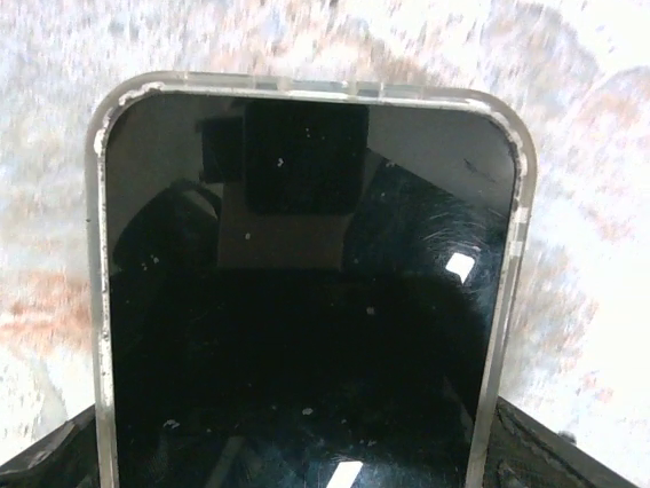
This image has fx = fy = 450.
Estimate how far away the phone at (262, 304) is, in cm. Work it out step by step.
Actual span ≈ 7.4 cm
Edge pixels: (94, 304), (508, 304)
Apparent span = 508 - 94 = 414 px
Depth = focal length * actual span / apparent span = 450 * 7.4 / 414 = 8.0 cm
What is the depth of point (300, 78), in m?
0.09
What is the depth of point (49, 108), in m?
0.10
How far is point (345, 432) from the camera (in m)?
0.08
